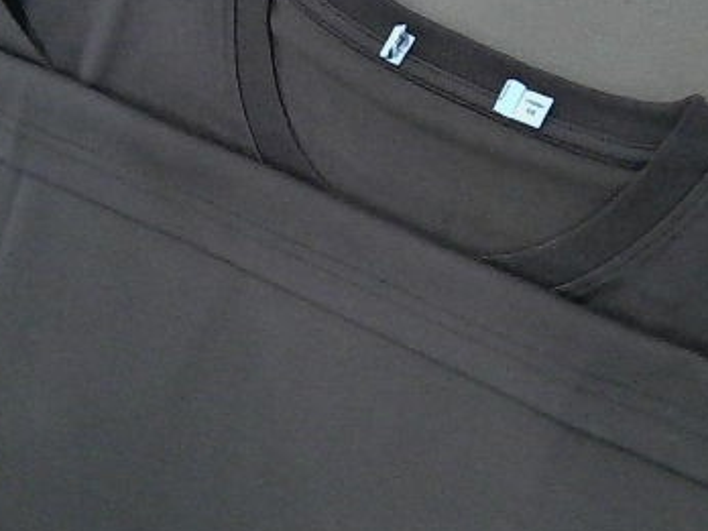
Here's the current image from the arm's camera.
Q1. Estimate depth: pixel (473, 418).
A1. ~13.9 in

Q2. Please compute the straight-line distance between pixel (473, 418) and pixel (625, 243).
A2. ~3.3 in

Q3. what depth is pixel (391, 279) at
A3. ~14.0 in

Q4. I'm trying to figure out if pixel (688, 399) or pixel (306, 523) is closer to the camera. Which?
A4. pixel (688, 399)

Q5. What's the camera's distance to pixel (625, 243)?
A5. ~13.0 in

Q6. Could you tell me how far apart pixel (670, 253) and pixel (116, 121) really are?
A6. ~8.9 in

